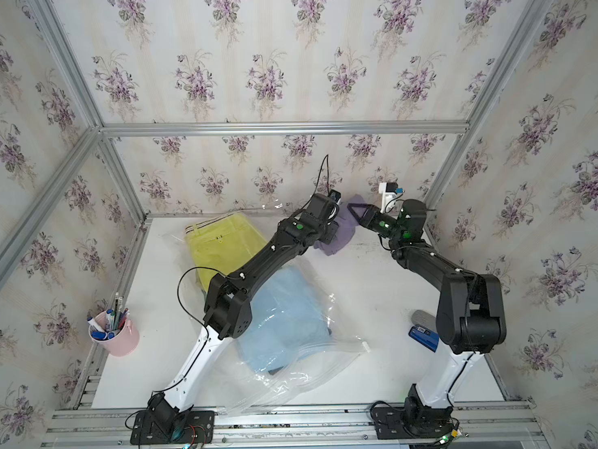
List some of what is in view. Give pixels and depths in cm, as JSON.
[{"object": "aluminium base rail", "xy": [324, 438], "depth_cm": 74.0}]
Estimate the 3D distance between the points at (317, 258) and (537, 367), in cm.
67.4
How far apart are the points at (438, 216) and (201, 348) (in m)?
1.055
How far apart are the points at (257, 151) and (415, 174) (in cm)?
60.7
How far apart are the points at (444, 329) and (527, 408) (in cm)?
52.1
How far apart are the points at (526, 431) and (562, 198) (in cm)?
58.1
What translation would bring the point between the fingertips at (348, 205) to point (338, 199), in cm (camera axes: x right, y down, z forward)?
-4.4, -0.9, -6.6
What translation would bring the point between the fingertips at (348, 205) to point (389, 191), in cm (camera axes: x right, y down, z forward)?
9.8, -3.0, -6.9
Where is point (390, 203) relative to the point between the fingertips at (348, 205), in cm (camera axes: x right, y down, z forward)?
9.0, 0.7, -9.8
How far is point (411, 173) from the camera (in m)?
1.134
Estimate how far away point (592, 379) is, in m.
0.637
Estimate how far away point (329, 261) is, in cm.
108.8
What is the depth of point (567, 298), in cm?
69.1
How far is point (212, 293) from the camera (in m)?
0.620
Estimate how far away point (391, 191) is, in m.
0.832
